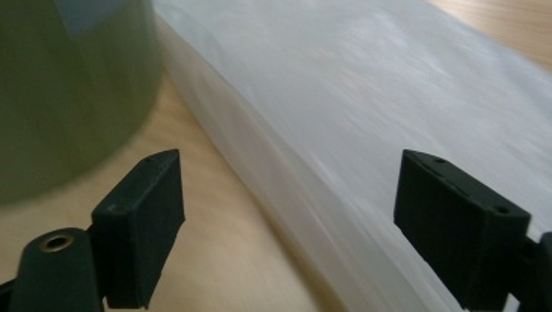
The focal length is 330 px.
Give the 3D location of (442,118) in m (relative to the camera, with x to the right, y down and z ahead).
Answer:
(0.099, -0.023, 0.200)

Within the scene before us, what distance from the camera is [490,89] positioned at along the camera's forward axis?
0.22 metres

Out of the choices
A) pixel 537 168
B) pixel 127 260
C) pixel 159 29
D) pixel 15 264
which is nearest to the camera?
pixel 127 260

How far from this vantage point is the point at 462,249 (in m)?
0.08

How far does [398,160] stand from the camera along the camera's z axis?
178mm

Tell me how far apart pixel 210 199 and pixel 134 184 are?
7.9cm

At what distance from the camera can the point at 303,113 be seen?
0.19 metres

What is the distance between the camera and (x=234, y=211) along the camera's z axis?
15.3 cm

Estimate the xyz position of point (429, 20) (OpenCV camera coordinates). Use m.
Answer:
(0.123, -0.110, 0.268)

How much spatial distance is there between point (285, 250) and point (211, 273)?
33mm

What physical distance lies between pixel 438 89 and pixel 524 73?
6.5 centimetres

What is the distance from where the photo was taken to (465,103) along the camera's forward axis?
0.21 metres

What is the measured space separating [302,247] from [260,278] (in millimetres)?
23

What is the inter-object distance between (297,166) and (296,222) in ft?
0.10

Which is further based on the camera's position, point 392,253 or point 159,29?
point 159,29

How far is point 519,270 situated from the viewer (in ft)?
0.23

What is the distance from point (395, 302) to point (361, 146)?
3.13 inches

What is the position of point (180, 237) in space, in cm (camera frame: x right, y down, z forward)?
(-4.2, 3.6, 14.3)

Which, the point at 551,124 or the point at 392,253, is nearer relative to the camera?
the point at 392,253

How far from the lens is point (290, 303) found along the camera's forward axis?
131 mm

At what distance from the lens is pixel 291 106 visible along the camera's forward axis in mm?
197

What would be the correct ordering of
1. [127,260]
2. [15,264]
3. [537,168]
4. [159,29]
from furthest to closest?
[159,29], [537,168], [15,264], [127,260]

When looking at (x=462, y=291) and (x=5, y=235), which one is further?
(x=5, y=235)
